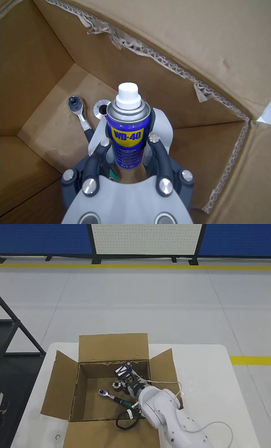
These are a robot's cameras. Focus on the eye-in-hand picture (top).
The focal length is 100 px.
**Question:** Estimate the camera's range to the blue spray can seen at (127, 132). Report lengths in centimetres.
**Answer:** 8.7 centimetres

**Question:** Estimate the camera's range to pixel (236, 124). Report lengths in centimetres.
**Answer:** 9.5 centimetres

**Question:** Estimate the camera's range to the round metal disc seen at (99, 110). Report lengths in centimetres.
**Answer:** 20.2 centimetres

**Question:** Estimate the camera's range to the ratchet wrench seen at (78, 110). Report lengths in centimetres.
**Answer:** 20.6 centimetres

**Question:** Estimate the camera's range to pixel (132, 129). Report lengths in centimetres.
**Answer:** 8.5 centimetres

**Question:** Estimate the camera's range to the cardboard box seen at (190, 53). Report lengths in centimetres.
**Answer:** 7.9 centimetres

